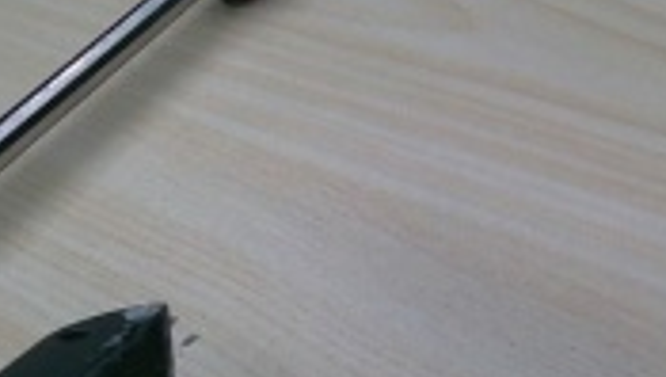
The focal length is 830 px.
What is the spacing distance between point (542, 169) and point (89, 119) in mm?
93

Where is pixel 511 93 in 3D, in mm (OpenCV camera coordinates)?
(36, -19, 166)

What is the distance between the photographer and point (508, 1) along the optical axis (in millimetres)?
185

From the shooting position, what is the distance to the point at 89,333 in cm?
8.2

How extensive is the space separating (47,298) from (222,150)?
42mm

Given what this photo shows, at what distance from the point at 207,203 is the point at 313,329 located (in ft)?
0.119

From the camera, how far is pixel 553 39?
17.4cm

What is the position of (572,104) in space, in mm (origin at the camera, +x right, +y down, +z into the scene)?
(48, -17, 161)

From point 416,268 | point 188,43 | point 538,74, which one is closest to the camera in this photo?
point 416,268

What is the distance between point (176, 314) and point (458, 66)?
76mm

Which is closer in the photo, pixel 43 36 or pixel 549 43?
pixel 549 43

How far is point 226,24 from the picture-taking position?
19.5cm

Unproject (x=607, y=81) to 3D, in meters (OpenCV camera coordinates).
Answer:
(0.055, -0.022, 0.164)

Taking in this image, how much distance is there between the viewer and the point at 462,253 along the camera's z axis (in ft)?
0.464

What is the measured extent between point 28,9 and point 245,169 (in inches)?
3.08

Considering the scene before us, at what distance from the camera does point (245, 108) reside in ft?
0.576

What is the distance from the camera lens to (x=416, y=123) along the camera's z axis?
0.539 ft

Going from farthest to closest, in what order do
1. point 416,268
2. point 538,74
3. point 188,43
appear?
point 188,43, point 538,74, point 416,268

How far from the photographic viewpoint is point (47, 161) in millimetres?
174

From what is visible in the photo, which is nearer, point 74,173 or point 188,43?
point 74,173

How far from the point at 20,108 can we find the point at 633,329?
12.1 cm

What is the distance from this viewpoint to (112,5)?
206 millimetres

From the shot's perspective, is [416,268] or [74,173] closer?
[416,268]
